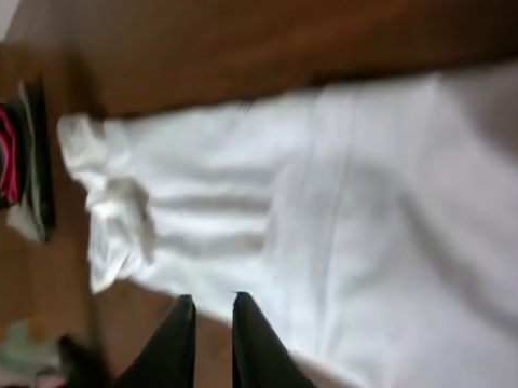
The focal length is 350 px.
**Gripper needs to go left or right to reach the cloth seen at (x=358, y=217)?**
Right, as far as I can tell.

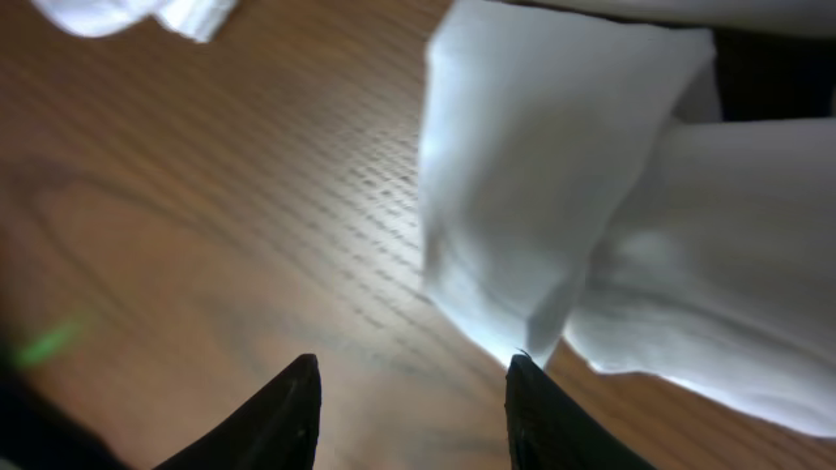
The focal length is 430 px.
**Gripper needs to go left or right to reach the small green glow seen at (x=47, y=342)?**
Left, as far as I can tell.

